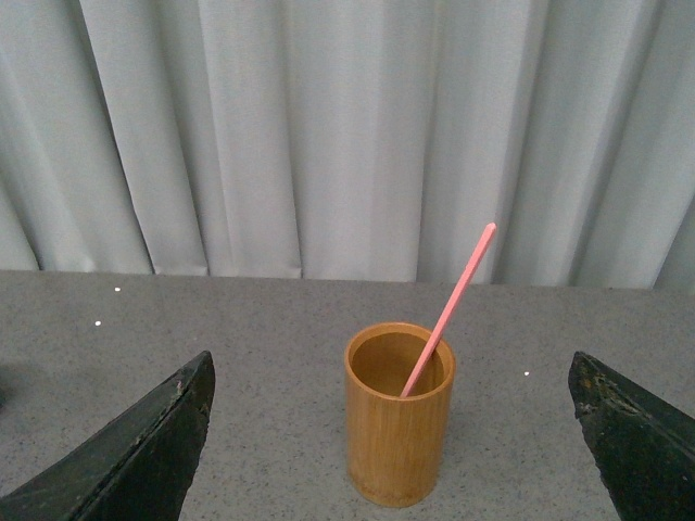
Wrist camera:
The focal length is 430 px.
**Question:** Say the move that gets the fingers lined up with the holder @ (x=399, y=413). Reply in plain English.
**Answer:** Move the gripper 1.0 inches right and 6.4 inches down.

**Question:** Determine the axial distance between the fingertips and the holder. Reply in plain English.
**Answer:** I'd say 5.0 inches.

